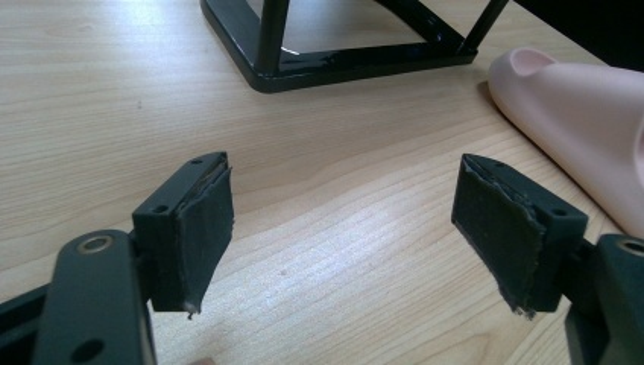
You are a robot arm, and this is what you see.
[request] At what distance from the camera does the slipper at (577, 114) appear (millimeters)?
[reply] 262
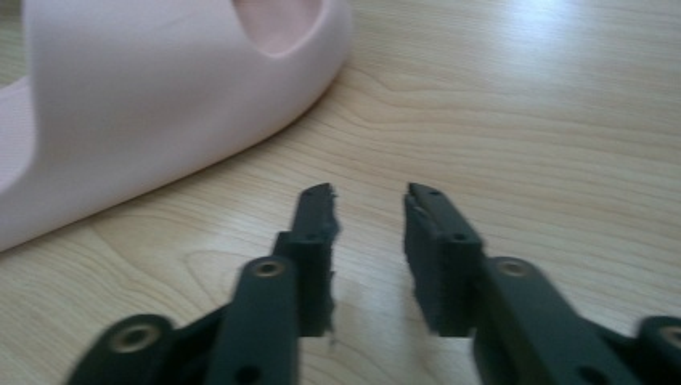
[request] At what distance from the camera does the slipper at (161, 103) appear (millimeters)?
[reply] 139
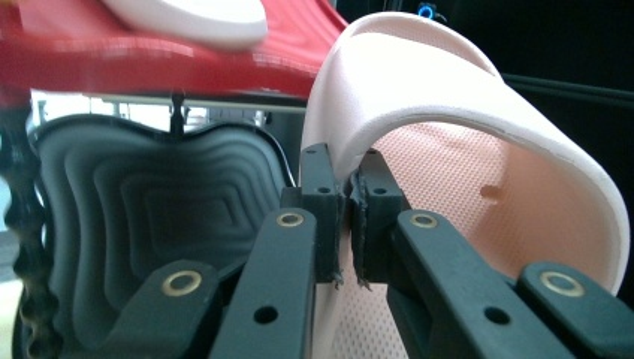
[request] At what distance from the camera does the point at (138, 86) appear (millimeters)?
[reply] 139
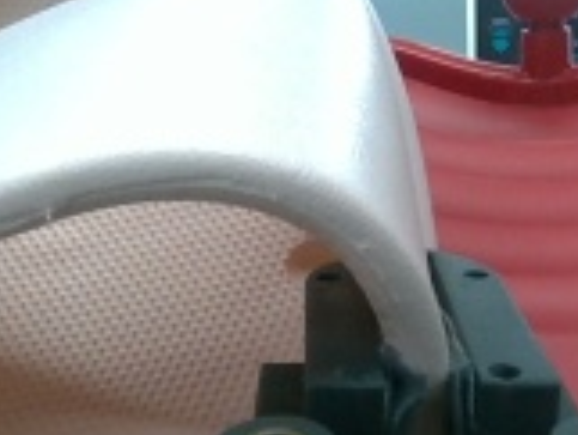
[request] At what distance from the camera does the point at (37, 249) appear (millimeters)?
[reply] 163
